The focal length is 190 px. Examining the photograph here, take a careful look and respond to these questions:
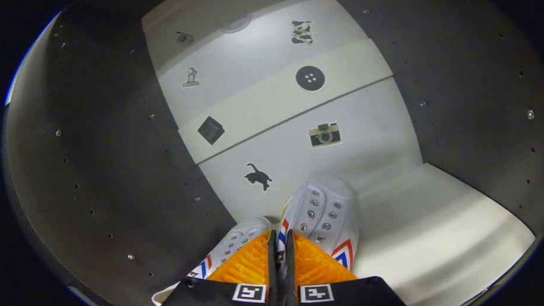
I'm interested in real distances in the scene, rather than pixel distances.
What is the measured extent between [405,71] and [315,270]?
25.6 centimetres

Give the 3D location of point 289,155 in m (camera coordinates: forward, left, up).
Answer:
(0.272, -0.025, -0.005)

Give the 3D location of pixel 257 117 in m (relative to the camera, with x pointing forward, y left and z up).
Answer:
(0.267, 0.020, 0.058)

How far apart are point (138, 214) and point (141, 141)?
112mm

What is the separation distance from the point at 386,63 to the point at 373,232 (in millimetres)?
255

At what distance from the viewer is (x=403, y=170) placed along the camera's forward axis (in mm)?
243

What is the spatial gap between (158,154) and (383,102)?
1.065 ft

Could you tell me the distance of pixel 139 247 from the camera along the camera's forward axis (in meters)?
0.144

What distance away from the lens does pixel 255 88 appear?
25.8 centimetres

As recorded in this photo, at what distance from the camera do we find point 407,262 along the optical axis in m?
0.118

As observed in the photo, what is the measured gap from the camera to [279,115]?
0.857ft

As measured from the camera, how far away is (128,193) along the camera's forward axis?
0.556ft

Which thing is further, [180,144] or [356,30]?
[180,144]

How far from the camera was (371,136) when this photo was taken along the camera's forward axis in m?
0.242

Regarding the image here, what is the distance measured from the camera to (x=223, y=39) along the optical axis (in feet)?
0.819

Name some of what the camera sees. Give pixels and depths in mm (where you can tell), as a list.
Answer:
- shoe cabinet (451, 231)
- white back panel (280, 89): 252 mm

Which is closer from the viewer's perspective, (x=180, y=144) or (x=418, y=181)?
(x=418, y=181)
